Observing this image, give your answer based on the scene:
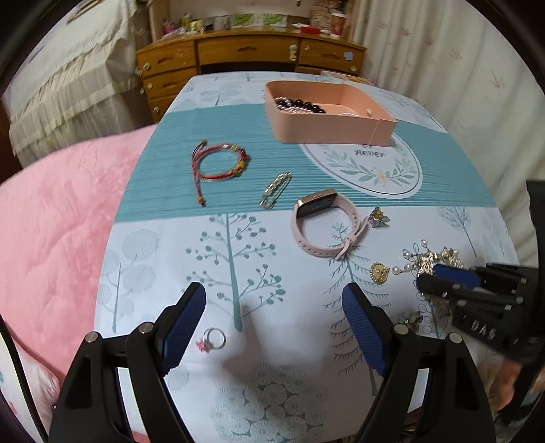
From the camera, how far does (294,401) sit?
4.63 inches

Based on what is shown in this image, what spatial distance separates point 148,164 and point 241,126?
139mm

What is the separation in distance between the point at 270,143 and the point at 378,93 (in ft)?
1.35

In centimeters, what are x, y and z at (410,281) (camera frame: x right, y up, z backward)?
(13.7, -4.9, -16.8)

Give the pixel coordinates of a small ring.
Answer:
(215, 340)

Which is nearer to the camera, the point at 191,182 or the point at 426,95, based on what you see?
the point at 191,182

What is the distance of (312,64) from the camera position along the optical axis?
78.7cm

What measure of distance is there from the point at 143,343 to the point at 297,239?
0.476ft

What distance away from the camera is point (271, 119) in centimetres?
25.8

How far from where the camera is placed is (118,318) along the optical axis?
0.454 feet

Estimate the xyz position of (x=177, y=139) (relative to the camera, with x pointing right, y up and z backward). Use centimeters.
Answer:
(-13.5, 13.2, -25.7)

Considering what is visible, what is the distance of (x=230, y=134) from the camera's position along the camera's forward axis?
10.30 inches

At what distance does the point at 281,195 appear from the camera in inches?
8.28

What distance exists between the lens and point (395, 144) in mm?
281

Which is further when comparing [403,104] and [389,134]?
[403,104]

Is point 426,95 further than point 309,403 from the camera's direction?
Yes

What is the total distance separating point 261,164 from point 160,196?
0.12m

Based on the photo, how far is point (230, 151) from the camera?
24.3 cm
